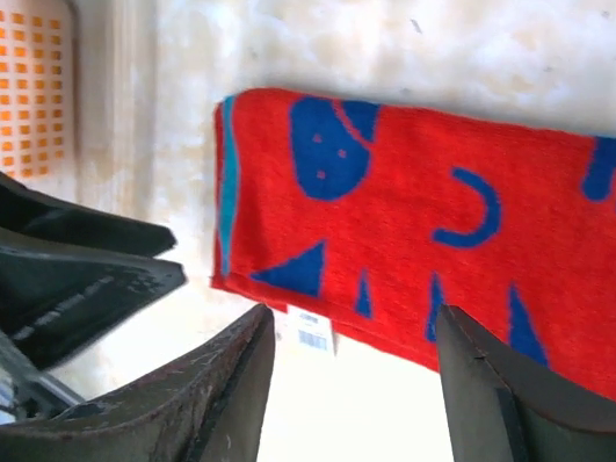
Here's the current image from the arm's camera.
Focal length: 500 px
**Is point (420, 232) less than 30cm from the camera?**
yes

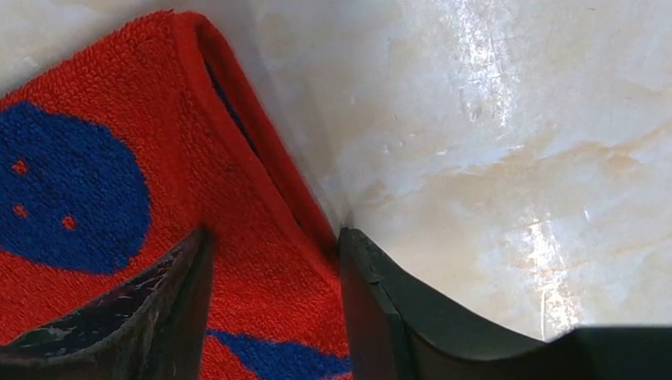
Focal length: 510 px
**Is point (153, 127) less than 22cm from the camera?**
yes

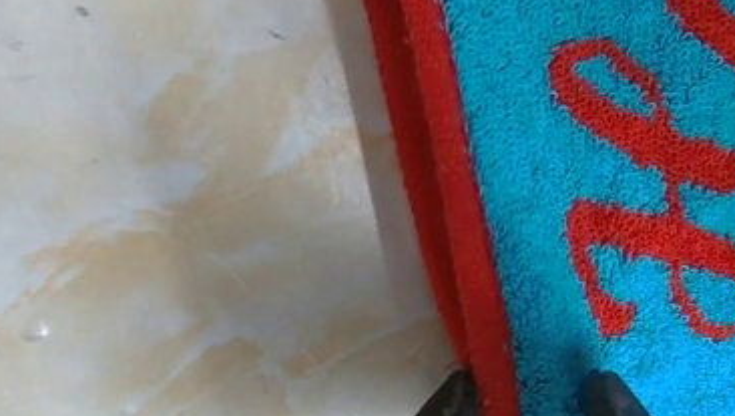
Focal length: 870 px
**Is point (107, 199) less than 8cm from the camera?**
no

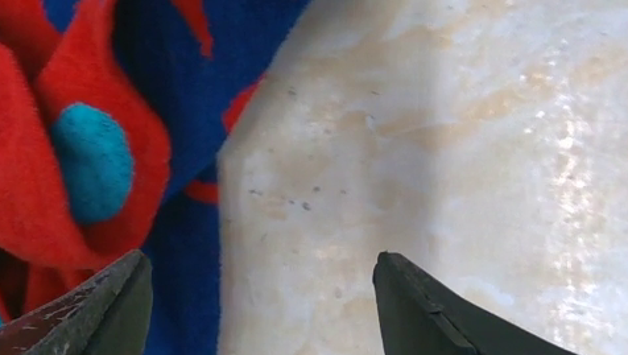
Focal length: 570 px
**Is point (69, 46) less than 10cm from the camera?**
no

